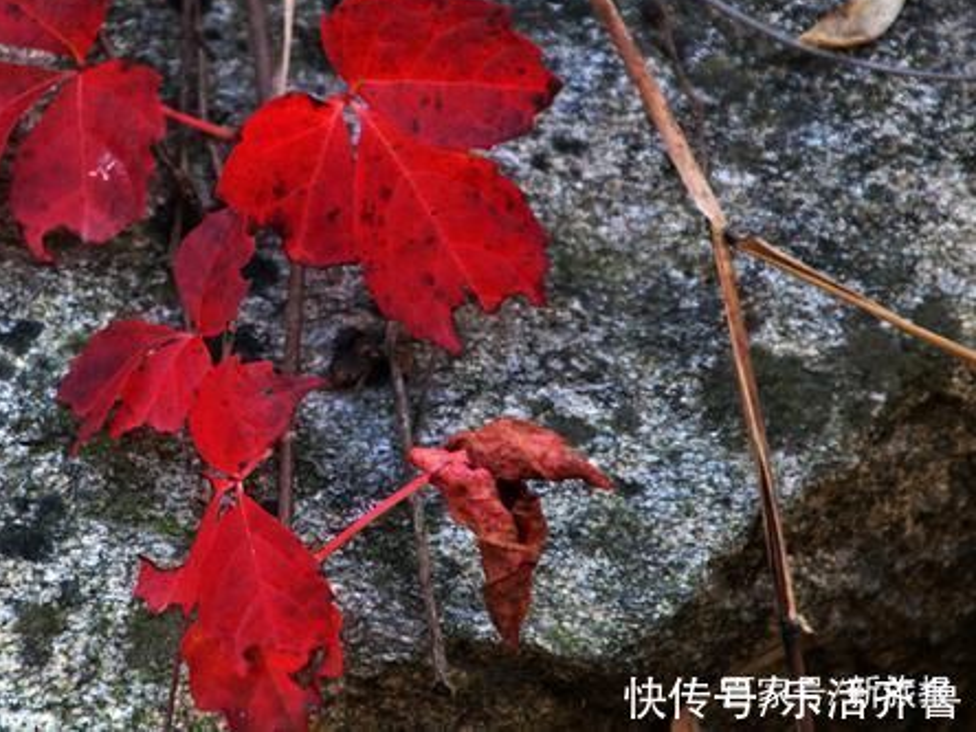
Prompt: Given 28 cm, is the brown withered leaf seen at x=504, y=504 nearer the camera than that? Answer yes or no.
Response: No

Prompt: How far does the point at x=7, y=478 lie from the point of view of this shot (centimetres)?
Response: 57.8

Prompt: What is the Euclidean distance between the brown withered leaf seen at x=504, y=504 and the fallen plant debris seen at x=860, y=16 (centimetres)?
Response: 19.5

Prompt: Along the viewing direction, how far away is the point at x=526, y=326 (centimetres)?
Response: 61.5

